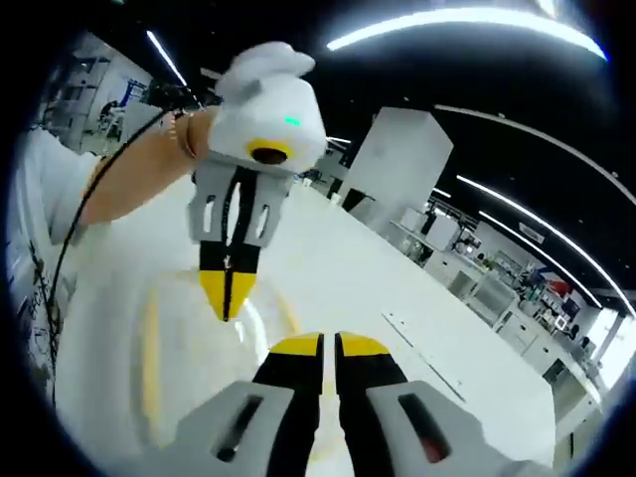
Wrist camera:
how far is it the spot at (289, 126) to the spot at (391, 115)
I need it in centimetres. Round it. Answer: The distance is about 373 centimetres.
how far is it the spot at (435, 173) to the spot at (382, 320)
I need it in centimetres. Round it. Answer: The distance is about 350 centimetres.
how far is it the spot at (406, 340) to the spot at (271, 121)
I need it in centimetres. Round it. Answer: The distance is about 44 centimetres.
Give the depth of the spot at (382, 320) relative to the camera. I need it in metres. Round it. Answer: 0.42 metres, roughly.
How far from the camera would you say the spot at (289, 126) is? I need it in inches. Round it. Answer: Depth: 3 inches.
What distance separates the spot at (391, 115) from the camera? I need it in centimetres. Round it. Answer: Approximately 299 centimetres.
